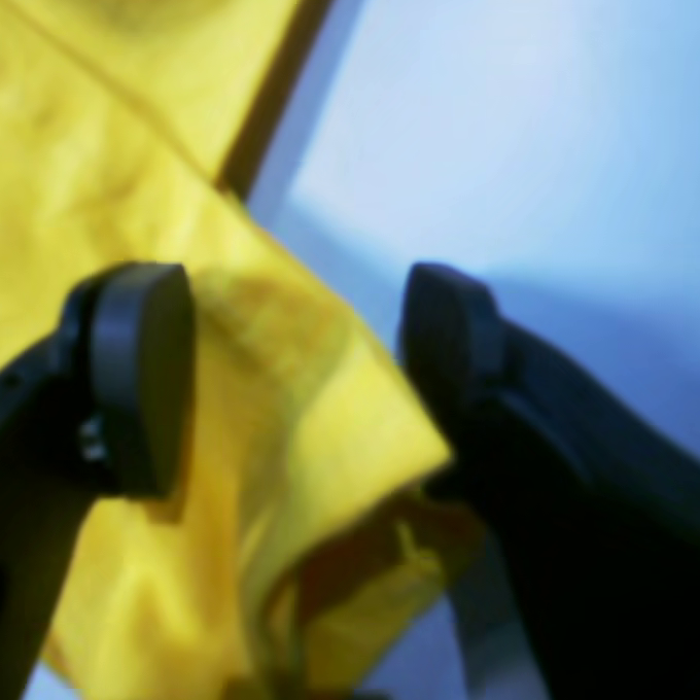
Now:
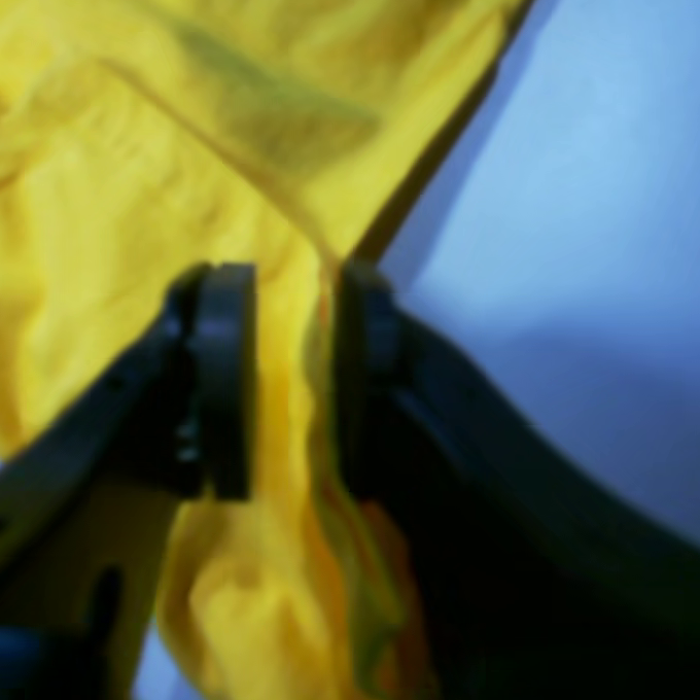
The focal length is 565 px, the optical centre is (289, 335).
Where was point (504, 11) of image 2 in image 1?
out of view
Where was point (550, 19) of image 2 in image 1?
out of view
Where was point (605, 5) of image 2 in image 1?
out of view
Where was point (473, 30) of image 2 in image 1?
out of view
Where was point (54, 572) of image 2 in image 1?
on the gripper
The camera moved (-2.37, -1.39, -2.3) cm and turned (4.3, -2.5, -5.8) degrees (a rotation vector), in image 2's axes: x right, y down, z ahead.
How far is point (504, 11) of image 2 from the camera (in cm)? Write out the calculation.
In image 1: out of view, so can't triangulate
Depth ≈ 15.5 cm
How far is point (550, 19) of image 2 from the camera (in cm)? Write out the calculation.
In image 1: out of view, so can't triangulate
Depth ≈ 15.6 cm
